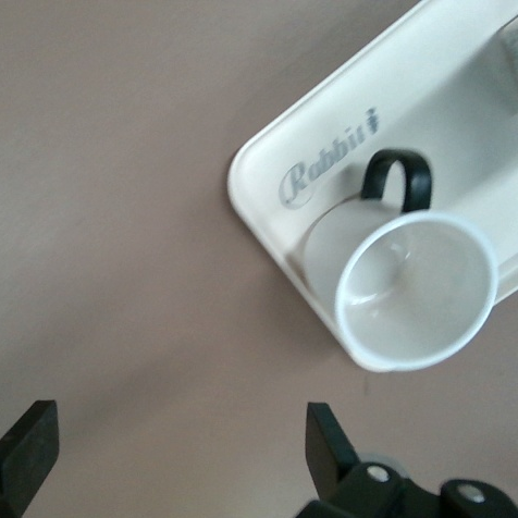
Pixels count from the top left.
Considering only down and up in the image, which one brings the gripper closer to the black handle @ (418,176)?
up
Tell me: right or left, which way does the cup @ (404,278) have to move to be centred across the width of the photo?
left
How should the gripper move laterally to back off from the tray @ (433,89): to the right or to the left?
left
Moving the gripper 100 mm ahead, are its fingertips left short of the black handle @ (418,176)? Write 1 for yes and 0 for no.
0
